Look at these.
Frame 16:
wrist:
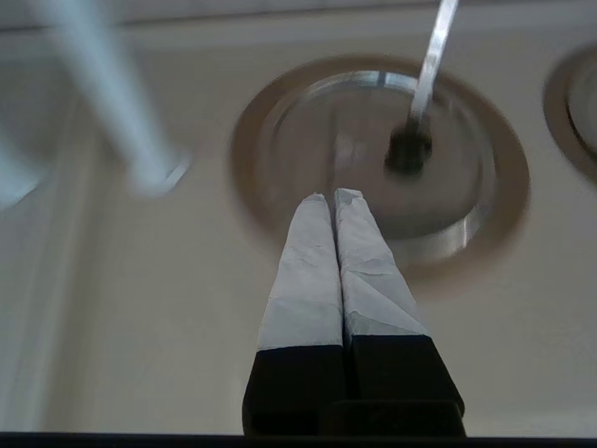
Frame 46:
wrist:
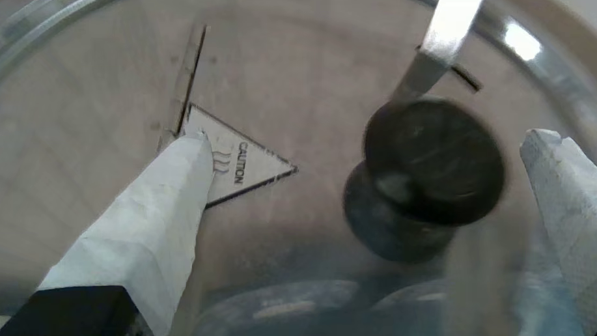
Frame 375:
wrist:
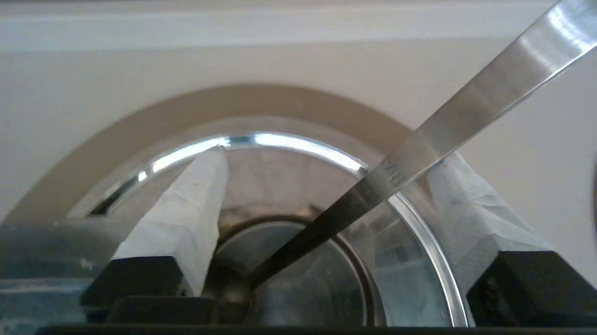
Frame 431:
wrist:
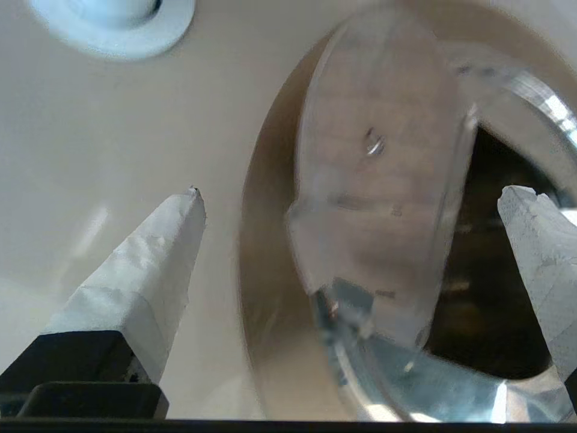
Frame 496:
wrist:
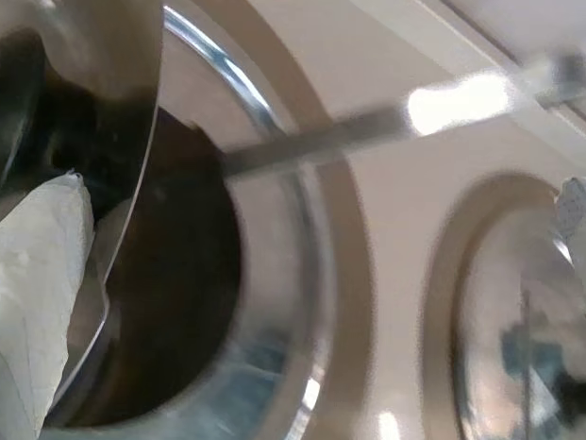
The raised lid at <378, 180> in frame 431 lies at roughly 16.0 cm from the camera.
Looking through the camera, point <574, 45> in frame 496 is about 44.0 cm away.
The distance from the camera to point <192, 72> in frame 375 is 22.4 cm.
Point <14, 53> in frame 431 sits 14.6 cm from the camera.
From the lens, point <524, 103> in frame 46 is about 17.1 cm away.
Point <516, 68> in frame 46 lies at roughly 18.0 cm from the camera.
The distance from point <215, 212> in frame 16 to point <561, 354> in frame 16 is 32.7 cm.
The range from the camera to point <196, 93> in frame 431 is 16.8 cm.
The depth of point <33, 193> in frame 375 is 18.7 cm.
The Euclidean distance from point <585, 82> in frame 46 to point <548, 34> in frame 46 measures 2.9 cm.
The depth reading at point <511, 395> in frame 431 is 20.5 cm.
